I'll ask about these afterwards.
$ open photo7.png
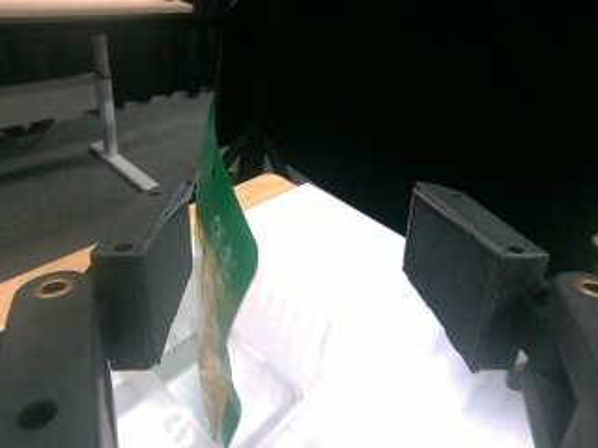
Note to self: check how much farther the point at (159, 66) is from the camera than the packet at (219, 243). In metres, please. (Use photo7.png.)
~2.18m
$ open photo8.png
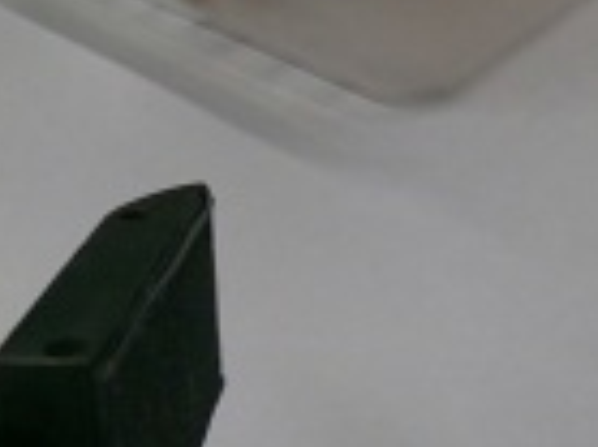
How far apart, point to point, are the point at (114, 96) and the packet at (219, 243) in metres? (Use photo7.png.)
~2.40m
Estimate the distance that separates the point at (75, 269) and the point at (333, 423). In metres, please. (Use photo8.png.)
~0.11m
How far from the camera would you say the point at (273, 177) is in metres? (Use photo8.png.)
~0.25m
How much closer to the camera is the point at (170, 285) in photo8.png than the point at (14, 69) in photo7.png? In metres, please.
1.60m
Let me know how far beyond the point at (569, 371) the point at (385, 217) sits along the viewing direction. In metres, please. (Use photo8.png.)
~0.05m
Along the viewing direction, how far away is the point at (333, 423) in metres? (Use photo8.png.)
~0.19m
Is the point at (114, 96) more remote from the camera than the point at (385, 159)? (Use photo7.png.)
Yep
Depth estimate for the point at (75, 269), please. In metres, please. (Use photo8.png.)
~0.09m
